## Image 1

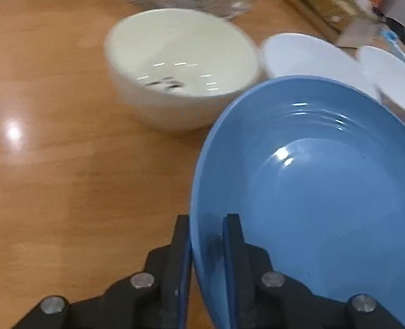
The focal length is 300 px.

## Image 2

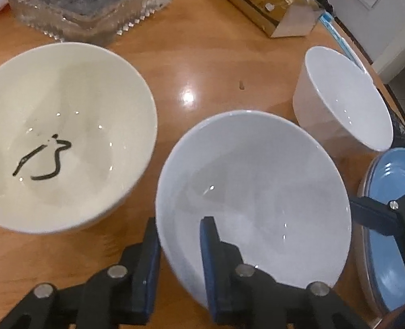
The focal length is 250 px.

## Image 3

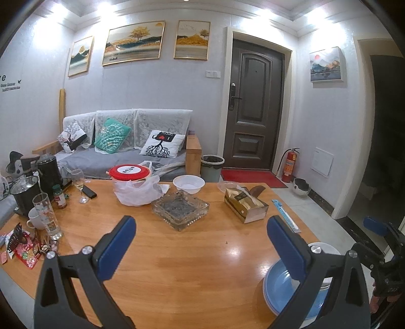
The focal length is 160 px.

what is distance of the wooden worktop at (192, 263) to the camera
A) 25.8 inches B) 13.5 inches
B) 13.5 inches

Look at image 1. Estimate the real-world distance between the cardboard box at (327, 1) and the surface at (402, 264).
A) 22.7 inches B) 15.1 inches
B) 15.1 inches

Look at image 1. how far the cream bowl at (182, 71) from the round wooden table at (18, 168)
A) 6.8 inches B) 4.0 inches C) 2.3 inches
A) 6.8 inches

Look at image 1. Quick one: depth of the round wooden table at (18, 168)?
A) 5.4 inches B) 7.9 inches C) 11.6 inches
B) 7.9 inches

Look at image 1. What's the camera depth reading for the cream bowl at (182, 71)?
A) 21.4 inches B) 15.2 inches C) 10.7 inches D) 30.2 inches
C) 10.7 inches

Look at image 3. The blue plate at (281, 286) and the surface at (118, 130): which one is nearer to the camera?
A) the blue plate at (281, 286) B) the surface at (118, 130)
A) the blue plate at (281, 286)

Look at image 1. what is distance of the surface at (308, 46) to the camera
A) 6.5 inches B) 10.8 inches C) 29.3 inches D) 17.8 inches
B) 10.8 inches

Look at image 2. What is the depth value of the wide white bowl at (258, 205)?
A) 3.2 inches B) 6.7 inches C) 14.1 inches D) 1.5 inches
B) 6.7 inches

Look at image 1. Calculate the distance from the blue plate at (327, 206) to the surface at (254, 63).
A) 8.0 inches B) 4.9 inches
B) 4.9 inches

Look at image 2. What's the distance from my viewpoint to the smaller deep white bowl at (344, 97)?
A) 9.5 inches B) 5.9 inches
A) 9.5 inches

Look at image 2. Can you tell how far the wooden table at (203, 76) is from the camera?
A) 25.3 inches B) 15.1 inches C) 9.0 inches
C) 9.0 inches

